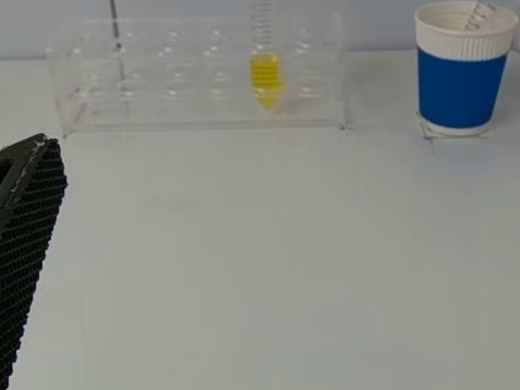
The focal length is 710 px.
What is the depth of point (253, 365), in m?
0.364
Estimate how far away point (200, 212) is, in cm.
48.4
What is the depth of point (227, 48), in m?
0.708
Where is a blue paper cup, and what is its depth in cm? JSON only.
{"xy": [462, 55], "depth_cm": 52.4}
